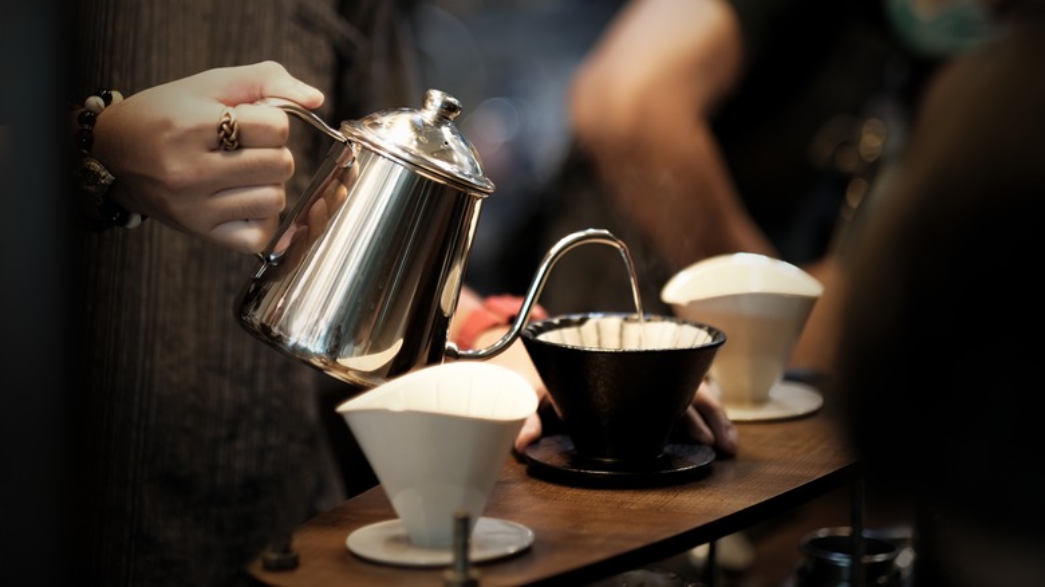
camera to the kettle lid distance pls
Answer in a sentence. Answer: The distance between the lens and the kettle lid is 101.7 centimetres.
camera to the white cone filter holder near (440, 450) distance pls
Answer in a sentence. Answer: The distance between the lens and the white cone filter holder near (440, 450) is 91.2 centimetres.
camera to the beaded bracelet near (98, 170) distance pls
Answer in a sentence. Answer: The distance between the lens and the beaded bracelet near (98, 170) is 103.1 centimetres.
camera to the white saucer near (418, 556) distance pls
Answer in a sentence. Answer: The distance between the lens and the white saucer near (418, 556) is 91.3 centimetres.
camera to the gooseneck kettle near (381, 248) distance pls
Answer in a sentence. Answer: The distance between the lens and the gooseneck kettle near (381, 248) is 101.1 centimetres.
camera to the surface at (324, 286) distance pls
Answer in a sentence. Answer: The distance between the lens and the surface at (324, 286) is 100.6 centimetres.
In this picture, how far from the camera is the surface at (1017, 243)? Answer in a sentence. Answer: The camera's distance to the surface at (1017, 243) comes out to 80.7 centimetres.
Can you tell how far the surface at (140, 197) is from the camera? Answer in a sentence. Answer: The image puts the surface at (140, 197) at a depth of 103.9 centimetres.
